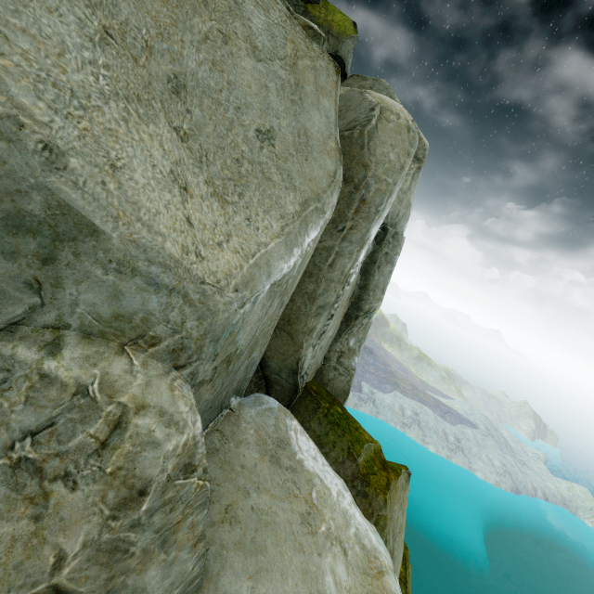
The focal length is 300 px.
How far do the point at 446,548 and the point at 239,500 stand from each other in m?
44.5

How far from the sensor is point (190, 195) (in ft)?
6.62

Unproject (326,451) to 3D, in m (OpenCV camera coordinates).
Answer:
(0.62, 3.28, 6.30)

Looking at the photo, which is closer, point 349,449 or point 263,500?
point 263,500

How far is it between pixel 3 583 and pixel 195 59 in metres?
3.17

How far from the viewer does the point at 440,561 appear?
3303 centimetres

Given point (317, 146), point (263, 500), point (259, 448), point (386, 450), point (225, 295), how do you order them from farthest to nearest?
point (386, 450) > point (317, 146) > point (259, 448) > point (263, 500) > point (225, 295)

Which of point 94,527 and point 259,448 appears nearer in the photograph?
point 94,527

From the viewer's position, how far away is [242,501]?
2.50m

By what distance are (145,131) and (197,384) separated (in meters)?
1.66

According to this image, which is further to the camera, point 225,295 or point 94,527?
point 225,295

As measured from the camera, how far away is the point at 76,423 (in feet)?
4.43

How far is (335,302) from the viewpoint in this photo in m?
6.35

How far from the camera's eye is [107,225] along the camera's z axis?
146 cm

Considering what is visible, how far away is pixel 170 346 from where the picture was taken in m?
1.77

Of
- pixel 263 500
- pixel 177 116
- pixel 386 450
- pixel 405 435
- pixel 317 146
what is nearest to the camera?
pixel 177 116

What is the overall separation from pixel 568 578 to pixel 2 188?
70961mm

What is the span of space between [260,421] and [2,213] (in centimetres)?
309

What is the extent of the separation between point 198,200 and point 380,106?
4.95 m

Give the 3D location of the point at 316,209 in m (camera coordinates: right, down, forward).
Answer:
(0.23, -1.00, 3.39)

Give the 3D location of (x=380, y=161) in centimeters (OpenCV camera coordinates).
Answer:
(147, -240, 524)

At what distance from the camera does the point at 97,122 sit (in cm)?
151

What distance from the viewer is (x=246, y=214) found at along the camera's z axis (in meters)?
2.48
